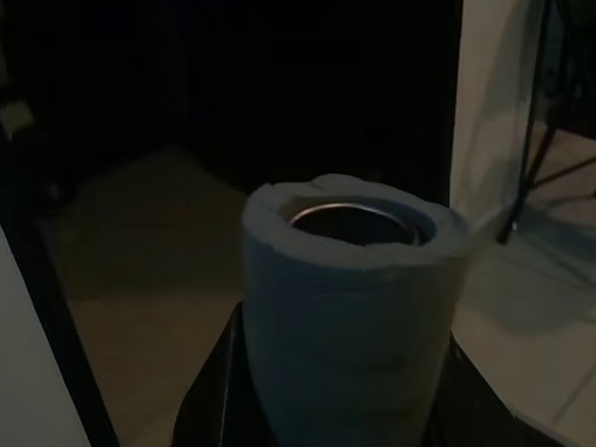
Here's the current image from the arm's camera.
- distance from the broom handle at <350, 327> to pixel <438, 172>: 41.5 inches
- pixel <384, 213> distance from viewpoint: 3.0 inches
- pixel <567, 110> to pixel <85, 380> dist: 38.0 inches
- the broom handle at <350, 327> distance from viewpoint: 2.3 inches
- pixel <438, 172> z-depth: 42.2 inches
